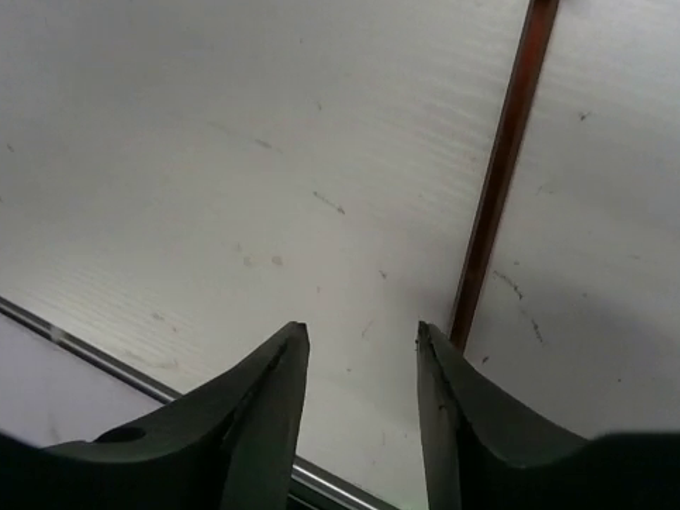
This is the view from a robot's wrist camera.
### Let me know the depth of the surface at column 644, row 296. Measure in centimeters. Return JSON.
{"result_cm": 18.9}

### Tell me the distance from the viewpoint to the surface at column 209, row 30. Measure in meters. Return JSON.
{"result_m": 0.223}

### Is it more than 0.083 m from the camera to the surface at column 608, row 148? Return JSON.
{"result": true}

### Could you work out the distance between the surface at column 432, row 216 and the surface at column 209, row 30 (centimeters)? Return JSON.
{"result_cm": 11.4}

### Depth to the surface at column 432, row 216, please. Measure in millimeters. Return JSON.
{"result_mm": 213}

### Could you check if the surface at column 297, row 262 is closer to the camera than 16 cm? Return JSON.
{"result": false}

